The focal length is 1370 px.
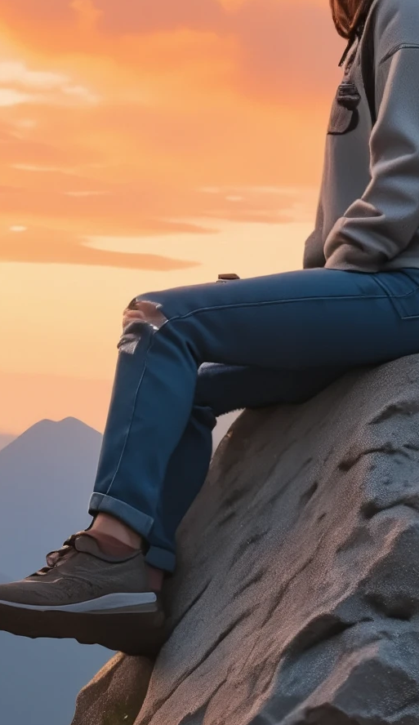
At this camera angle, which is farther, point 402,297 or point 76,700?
point 76,700

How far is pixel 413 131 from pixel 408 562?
1558 millimetres

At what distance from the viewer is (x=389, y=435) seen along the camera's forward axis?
4.85m

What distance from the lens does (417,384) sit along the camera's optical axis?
16.5 feet

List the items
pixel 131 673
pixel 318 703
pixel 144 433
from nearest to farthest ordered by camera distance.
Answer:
1. pixel 318 703
2. pixel 144 433
3. pixel 131 673

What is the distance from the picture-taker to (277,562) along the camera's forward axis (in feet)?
16.8

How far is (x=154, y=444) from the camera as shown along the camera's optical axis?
507 cm

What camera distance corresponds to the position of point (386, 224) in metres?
4.96

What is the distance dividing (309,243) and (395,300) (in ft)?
2.61

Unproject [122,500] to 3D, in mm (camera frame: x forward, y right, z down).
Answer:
(5073, -314, 495)

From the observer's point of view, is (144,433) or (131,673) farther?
(131,673)

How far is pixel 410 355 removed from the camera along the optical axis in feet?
17.1

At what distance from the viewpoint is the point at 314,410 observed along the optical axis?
18.3 ft

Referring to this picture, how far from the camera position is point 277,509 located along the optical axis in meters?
5.38

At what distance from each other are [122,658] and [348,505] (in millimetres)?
1813

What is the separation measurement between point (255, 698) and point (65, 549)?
97cm

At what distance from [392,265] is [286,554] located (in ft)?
3.73

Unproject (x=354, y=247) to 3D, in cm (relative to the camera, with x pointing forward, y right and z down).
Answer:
(508, 54, -43)

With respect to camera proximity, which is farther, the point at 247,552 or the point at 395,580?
the point at 247,552

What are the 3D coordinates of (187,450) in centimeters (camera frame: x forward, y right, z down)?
(580, -9, 36)

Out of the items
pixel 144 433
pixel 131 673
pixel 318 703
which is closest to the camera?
pixel 318 703

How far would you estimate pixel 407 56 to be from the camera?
16.3ft

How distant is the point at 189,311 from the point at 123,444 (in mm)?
539
